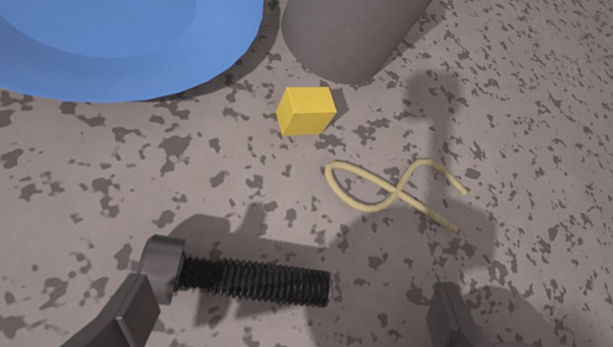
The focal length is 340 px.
Q: distance from camera to the bolt seen at x=229, y=276, in metres?
A: 0.161 meters.
Q: Would you say the point at x=49, y=293 lies more than 0.4 meters from where the camera is? Write 1 for yes and 0 for no.
A: 0
Q: Let me know the depth of the block seen at x=305, y=110. I need it in metres.
A: 0.210 meters.
